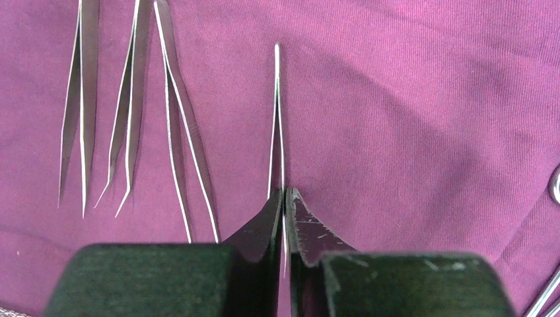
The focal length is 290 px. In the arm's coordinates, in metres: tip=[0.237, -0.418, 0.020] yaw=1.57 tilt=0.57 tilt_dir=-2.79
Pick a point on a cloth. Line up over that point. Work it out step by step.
Cloth: pixel (420, 79)
Going straight down, the gripper lands at: (285, 194)
Error right in the picture: about 0.059 m
Error up in the picture: about 0.059 m
Picture right, in the arm's axes = (cos(yaw), sin(yaw)) = (cos(1.57), sin(1.57)) = (0.001, 1.000)
Picture up, in the arm's axes = (-sin(yaw), cos(yaw)) = (-1.000, 0.001)
Move = error right * picture right + error up * picture up = 0.059 * (0.001, 1.000) + 0.059 * (-1.000, 0.001) = (-0.059, 0.059) m
Target = tip + move = (0.237, -0.418) + (-0.059, 0.059) = (0.178, -0.359) m
Length of the move = sqrt((-0.059)^2 + 0.059^2) = 0.083 m
Lined up already (within 0.02 m)? 0.083 >= 0.02, so no
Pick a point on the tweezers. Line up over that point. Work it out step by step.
Tweezers: pixel (80, 92)
Going straight down, the gripper lands at: (285, 194)
Error right in the picture: about -0.111 m
Error up in the picture: about 0.050 m
Picture right, in the arm's axes = (cos(yaw), sin(yaw)) = (cos(1.57), sin(1.57)) = (0.001, 1.000)
Picture up, in the arm's axes = (-sin(yaw), cos(yaw)) = (-1.000, 0.001)
Move = error right * picture right + error up * picture up = -0.111 * (0.001, 1.000) + 0.050 * (-1.000, 0.001) = (-0.050, -0.111) m
Target = tip + move = (0.237, -0.418) + (-0.050, -0.111) = (0.187, -0.529) m
Length of the move = sqrt((-0.050)^2 + (-0.111)^2) = 0.122 m
Lined up already (within 0.02 m)? 0.122 >= 0.02, so no
